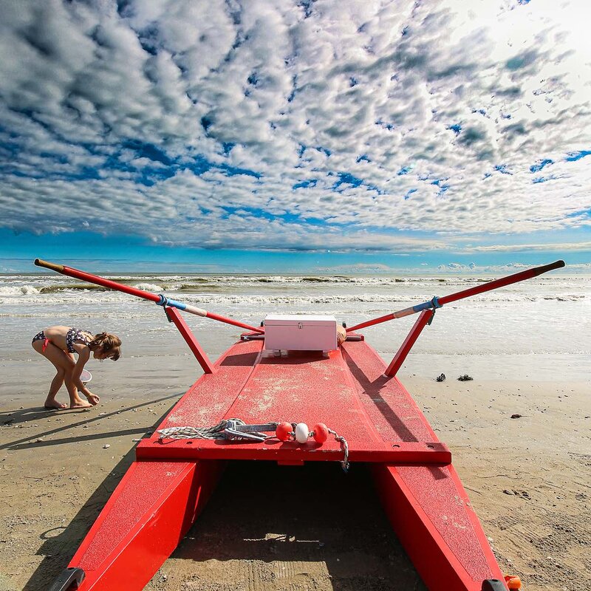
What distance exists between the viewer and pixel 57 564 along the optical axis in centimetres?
224

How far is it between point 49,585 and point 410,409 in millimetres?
2722

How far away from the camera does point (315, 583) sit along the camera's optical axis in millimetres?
2096

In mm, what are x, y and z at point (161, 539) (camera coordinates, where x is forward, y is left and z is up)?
(2055, 733, -1335)

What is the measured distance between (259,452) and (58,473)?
7.09 feet

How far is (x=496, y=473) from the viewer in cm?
332

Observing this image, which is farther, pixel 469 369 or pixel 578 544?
pixel 469 369

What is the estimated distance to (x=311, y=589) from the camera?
2061 mm

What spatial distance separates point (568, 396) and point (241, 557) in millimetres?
5120

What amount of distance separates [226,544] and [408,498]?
1172 millimetres

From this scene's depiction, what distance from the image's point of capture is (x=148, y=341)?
29.2 ft

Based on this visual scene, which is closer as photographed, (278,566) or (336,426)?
(278,566)

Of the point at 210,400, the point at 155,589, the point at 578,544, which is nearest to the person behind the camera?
the point at 155,589

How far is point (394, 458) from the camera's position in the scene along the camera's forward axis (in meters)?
2.37

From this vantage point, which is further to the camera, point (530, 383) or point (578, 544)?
point (530, 383)

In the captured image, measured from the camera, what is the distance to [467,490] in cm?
304

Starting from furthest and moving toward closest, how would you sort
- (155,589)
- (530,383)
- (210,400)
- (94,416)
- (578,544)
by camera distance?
(530,383) > (94,416) > (210,400) > (578,544) > (155,589)

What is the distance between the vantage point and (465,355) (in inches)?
303

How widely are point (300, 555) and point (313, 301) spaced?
17527mm

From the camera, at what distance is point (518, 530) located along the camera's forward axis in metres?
2.58

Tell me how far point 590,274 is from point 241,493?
234 feet

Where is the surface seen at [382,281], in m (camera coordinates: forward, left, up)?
(38.84, -8.97, 1.49)

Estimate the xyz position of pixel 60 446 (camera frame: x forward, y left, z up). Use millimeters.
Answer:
(3812, 2387, -1532)
